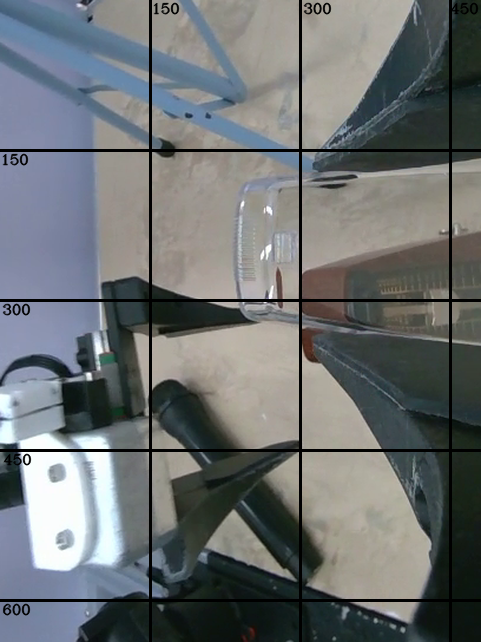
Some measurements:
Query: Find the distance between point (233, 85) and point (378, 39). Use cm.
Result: 13.8 cm
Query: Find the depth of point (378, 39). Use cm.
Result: 38.9 cm
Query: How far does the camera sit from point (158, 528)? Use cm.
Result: 17.7 cm
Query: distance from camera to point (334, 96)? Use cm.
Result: 42.4 cm
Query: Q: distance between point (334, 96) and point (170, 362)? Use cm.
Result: 34.2 cm
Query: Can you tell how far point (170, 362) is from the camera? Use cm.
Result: 60.2 cm
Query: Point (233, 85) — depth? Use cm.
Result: 45.4 cm
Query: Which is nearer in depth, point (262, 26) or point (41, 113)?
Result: point (262, 26)
